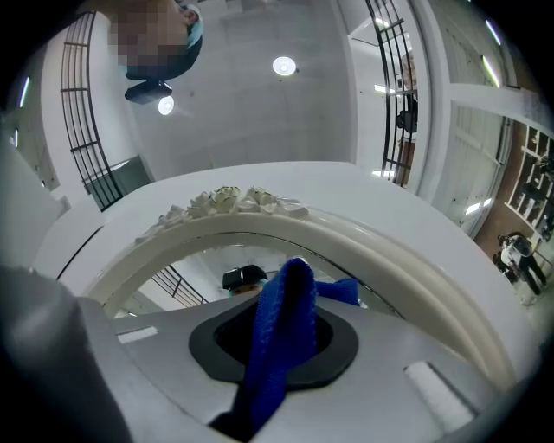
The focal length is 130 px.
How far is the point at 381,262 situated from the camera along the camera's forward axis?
90 mm

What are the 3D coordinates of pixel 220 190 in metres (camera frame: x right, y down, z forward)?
(-0.098, -0.058, 0.216)

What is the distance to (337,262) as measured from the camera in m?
0.13

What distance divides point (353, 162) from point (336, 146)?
2.357ft

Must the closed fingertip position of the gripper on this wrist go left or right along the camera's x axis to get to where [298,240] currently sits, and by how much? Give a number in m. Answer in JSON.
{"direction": "right", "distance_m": 0.034}

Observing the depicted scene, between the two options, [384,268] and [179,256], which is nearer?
[384,268]

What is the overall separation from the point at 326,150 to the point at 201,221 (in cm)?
409.6

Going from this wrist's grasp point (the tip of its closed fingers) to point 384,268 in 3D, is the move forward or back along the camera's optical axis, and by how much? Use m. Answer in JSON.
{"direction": "back", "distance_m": 0.019}

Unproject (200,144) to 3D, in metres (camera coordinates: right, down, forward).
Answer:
(-2.117, -2.212, 3.027)

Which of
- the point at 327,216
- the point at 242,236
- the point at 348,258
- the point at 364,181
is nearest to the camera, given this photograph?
the point at 348,258

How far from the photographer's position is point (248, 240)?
0.21m

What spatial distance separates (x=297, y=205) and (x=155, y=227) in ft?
0.83

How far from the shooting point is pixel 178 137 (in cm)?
274.1

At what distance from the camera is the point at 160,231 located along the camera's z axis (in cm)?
18.5

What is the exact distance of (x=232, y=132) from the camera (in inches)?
116.62

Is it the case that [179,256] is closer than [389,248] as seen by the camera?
No

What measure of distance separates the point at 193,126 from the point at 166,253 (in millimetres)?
4162

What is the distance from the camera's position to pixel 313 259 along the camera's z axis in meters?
0.15

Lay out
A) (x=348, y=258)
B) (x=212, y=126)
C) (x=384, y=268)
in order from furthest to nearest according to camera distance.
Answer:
(x=212, y=126)
(x=348, y=258)
(x=384, y=268)

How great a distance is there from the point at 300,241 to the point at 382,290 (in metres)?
0.10

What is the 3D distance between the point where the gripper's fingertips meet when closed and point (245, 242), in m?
0.12

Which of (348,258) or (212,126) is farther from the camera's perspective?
(212,126)

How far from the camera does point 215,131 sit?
9.460ft

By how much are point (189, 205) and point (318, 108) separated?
3.95 m

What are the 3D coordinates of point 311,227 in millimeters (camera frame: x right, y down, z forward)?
(39, 3, 142)

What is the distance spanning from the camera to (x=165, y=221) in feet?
0.64

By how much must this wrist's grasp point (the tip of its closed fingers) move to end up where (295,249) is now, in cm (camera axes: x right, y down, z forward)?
(3.2, -2.0, 6.2)
